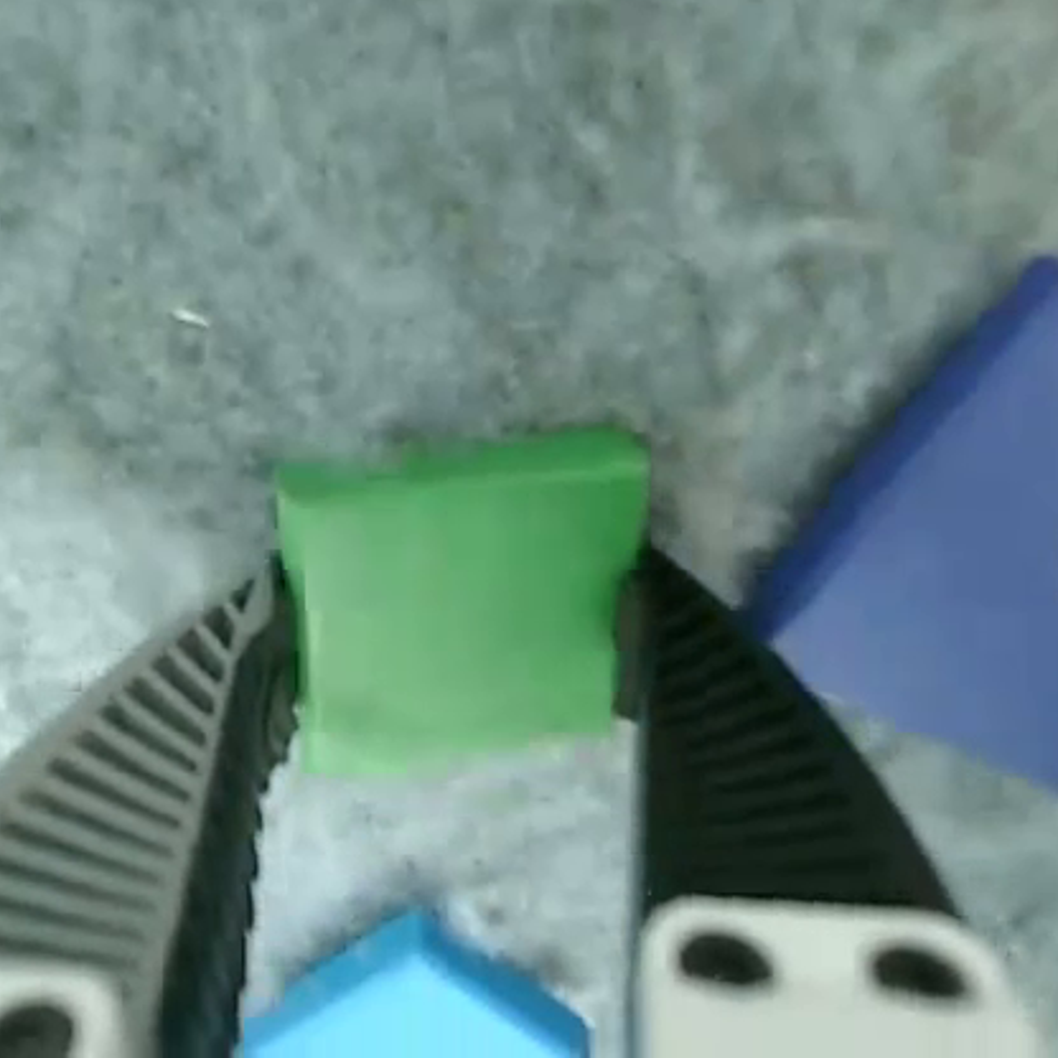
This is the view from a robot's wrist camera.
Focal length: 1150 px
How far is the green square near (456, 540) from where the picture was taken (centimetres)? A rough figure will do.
12 cm
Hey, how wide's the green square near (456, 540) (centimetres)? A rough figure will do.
3 cm
